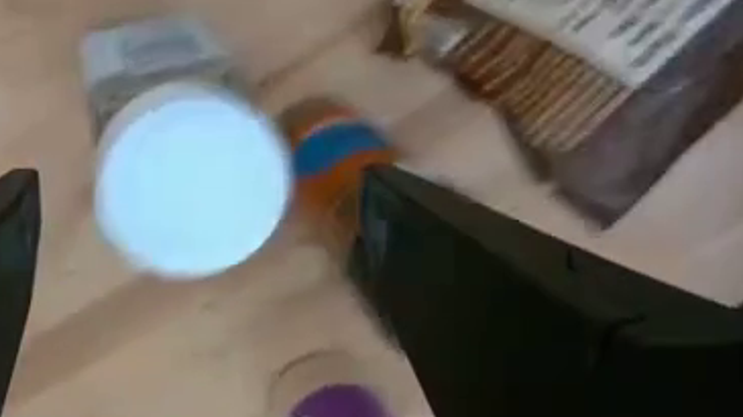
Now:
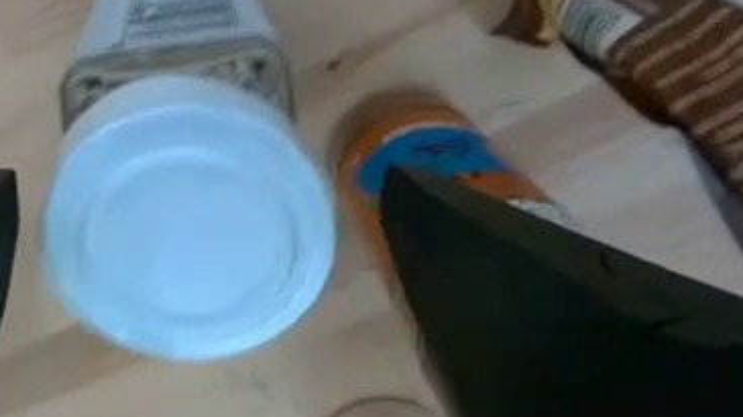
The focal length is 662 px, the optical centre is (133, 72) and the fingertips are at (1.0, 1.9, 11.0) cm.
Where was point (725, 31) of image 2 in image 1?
[506, 41]
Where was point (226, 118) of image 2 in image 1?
[215, 109]
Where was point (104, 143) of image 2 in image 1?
[138, 131]
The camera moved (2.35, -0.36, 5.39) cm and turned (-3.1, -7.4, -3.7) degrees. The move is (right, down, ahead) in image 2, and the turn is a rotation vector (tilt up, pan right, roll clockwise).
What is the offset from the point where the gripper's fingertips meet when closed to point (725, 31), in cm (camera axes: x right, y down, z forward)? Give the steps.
Match in image 1: (506, 41)
Lens distortion: small
With the camera's turn undone = (506, 41) rotated by (3.1, 7.4, 3.7) degrees = (632, 30)
Shift in x = 632 - 725 = -93 px
Pixels from centre = 632 - 133 = 499 px
Depth = (focal length × move right - pixels from centre × move ahead) / shift = (662 × 2.35 - 499 × 5.39) / (-93) = (1555.7 - 2689.61) / (-93) = -1133.91 / (-93) = 12.2 cm
Right of the camera ≈ 11.1 cm
Down from the camera ≈ -0.8 cm
Offset = (right, down, depth) - fingertips = (11.1, -0.8, 12.2) - (1.0, 1.9, 11.0) = (10.1, -2.7, 1.2) cm
Between the fingers? no
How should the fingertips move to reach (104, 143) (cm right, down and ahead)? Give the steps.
Match in image 1: (138, 131)
Lens distortion: small
With the camera's turn undone = (138, 131) rotated by (3.1, 7.4, 3.7) degrees = (221, 98)
Shift in x = 221 - 104 = 117 px
Pixels from centre = 221 - 133 = 88 px
Depth = (focal length × move right - pixels from centre × move ahead) / shift = (662 × 2.35 - 88 × 5.39) / 117 = (1555.7 - 474.32) / 117 = 1081.38 / 117 = 9.2 cm
Right of the camera = (x - centre x) × depth / focal length = (104 - 133) × 9.2 / 662 = -0.4 cm
Down from the camera = (y - centre y) × depth / focal length = (143 - 72) × 9.2 / 662 = 1.0 cm
Offset = (right, down, depth) - fingertips = (-0.4, 1.0, 9.2) - (1.0, 1.9, 11.0) = (-1.4, -0.9, -1.8) cm
Between the fingers? maybe
